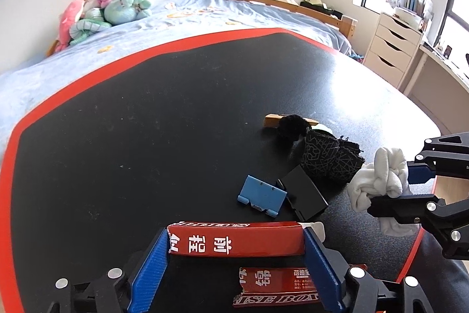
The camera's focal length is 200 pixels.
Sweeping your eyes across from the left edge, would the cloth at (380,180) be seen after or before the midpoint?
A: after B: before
A

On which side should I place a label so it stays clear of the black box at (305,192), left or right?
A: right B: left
B

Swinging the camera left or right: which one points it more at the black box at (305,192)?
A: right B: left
A

